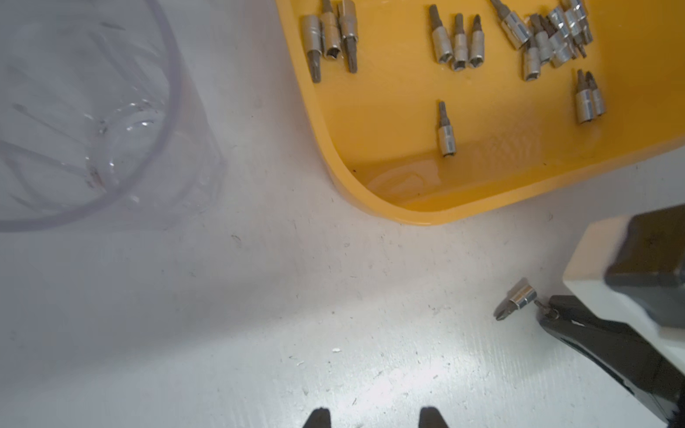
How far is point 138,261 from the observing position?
166 millimetres

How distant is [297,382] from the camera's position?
6.91 inches

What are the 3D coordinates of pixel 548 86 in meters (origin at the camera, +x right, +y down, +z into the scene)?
(0.162, -0.093, 0.235)

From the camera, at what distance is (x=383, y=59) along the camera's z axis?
0.208 m

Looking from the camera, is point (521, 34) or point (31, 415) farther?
point (521, 34)

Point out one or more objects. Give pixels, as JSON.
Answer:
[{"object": "clear plastic cup", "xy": [53, 105]}]

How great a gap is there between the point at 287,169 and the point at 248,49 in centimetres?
7.3

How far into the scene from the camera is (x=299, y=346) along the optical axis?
17.8 centimetres

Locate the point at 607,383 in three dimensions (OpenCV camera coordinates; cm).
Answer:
(21.4, 12.8, 22.0)

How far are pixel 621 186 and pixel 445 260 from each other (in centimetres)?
17.3

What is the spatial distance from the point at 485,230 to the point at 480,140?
6.2 cm

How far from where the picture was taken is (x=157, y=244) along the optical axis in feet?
0.553

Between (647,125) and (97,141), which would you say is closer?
(97,141)

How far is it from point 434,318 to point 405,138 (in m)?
0.118

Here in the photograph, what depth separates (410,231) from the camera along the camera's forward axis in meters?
0.201

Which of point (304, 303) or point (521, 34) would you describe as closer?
point (304, 303)

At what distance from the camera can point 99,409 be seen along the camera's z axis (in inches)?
6.06

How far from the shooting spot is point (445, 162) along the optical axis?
0.683 feet
